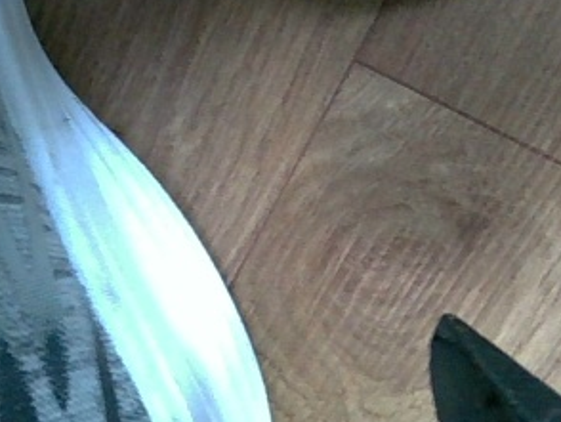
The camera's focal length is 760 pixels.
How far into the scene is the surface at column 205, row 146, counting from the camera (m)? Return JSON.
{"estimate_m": 0.144}
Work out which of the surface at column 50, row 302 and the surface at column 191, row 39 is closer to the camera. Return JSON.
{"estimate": "surface at column 50, row 302"}
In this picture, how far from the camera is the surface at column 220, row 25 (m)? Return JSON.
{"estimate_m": 0.138}
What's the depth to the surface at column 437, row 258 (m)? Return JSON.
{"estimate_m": 0.145}
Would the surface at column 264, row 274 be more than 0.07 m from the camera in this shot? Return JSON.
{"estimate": true}
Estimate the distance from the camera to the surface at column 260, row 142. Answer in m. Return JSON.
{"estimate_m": 0.143}
